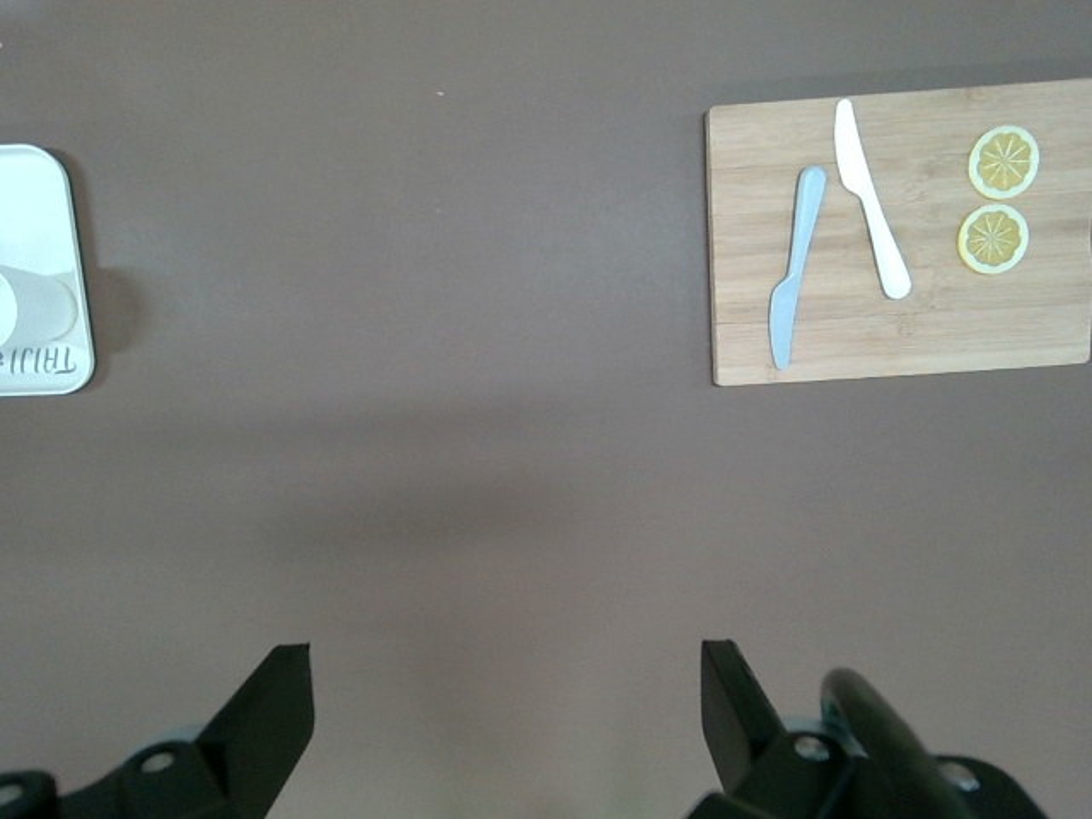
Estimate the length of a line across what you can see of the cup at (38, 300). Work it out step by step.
True size ≈ 5.7 cm
Edges: (38, 275), (38, 342)
Size in pixels = 342 − 275 = 67 px
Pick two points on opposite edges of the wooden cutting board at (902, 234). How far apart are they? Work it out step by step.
True size ≈ 24.0 cm
Edges: (894, 95), (911, 372)
Size in pixels = √((911 − 894)² + (372 − 95)²) = 278 px
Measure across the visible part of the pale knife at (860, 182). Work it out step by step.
True size ≈ 17.1 cm
Edges: (836, 110), (899, 298)
Size in pixels = √((899 − 836)² + (298 − 110)²) = 198 px
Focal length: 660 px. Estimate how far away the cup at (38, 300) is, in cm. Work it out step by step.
Depth = focal length × true size / size in pixels = 660 × 5.7 / 67 = 56.1 cm
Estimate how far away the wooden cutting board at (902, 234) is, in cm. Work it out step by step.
Depth = focal length × true size / size in pixels = 660 × 24.0 / 278 = 57.0 cm
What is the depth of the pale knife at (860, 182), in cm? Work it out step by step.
Depth = focal length × true size / size in pixels = 660 × 17.1 / 198 = 57.0 cm
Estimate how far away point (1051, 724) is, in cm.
64.7
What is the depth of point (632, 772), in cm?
66.1
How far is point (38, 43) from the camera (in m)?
0.568
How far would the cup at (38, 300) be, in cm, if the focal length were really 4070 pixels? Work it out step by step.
Depth = focal length × true size / size in pixels = 4070 × 5.7 / 67 = 346.3 cm
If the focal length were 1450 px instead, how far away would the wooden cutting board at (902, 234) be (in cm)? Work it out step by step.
Depth = focal length × true size / size in pixels = 1450 × 24.0 / 278 = 125.2 cm
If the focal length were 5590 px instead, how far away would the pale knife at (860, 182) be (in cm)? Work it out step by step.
Depth = focal length × true size / size in pixels = 5590 × 17.1 / 198 = 482.8 cm
